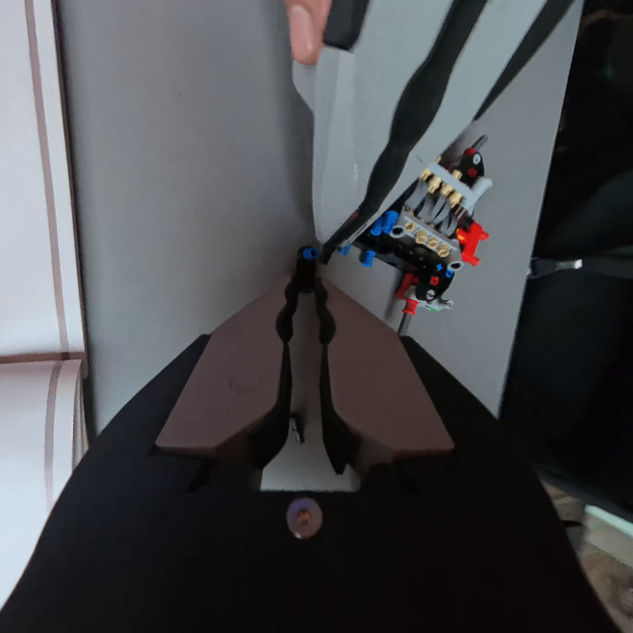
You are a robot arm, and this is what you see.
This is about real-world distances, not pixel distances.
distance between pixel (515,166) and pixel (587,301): 13.6 centimetres
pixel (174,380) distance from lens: 7.9 centimetres
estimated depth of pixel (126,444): 6.4 centimetres
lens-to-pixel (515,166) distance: 22.3 centimetres
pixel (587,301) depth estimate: 26.5 centimetres
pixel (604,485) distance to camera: 27.0 centimetres
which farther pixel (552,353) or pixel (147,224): pixel (552,353)
